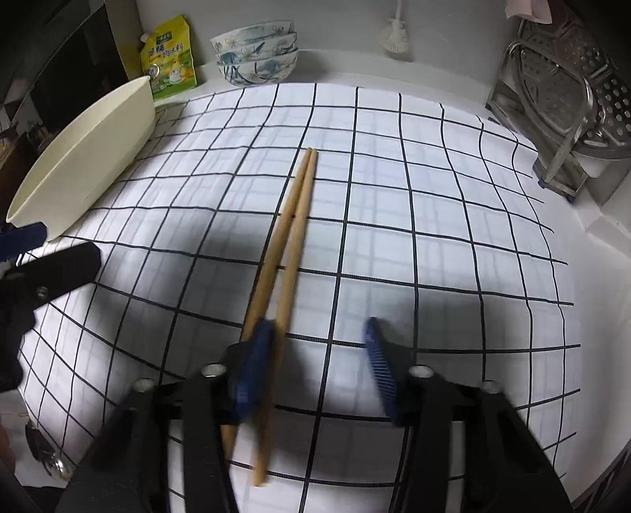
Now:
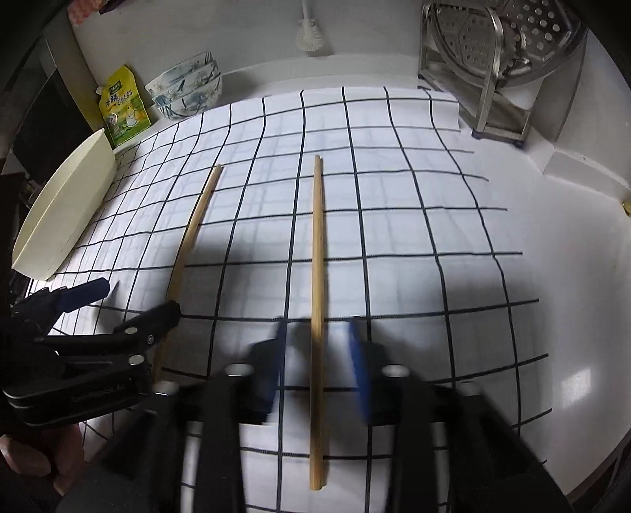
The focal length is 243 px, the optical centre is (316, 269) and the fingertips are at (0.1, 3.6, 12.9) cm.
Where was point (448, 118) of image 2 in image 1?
[524, 162]
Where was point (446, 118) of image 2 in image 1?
[522, 162]
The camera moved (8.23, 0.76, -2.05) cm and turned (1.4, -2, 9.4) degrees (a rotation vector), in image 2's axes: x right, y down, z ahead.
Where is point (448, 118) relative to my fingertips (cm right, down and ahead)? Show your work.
Same point in image 1: (524, 162)
Lens distortion: too large to triangulate
Estimated depth ≈ 19.9 cm
Right of the camera ≈ 14.4 cm
Down from the camera ≈ -16.5 cm
From the fingertips = (right, down, depth) - fingertips = (14.4, -16.5, 19.9) - (0.1, 3.6, 12.9) = (14.3, -20.1, 7.0) cm
Between the fingers? no
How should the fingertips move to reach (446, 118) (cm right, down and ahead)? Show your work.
Same point in image 1: (522, 162)
Lens distortion: too large to triangulate
Estimated depth ≈ 20.0 cm
Right of the camera ≈ 14.2 cm
Down from the camera ≈ -16.4 cm
From the fingertips = (right, down, depth) - fingertips = (14.2, -16.4, 20.0) - (0.1, 3.6, 12.9) = (14.1, -20.0, 7.1) cm
Between the fingers? no
